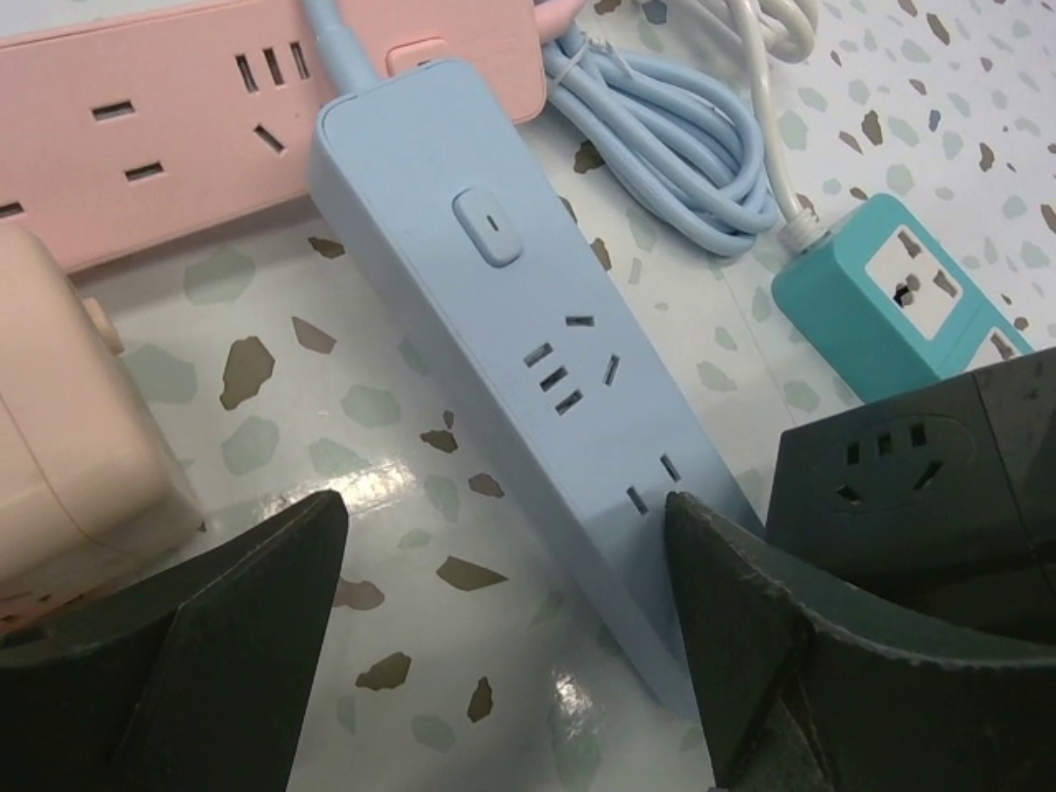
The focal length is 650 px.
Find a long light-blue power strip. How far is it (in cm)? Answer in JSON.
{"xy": [495, 314], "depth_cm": 13.7}
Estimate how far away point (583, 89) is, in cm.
21.0
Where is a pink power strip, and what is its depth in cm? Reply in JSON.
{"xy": [165, 99], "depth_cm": 13.8}
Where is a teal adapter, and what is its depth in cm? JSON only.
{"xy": [900, 299], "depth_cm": 21.6}
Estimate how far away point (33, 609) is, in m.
0.121
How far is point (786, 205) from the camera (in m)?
0.244
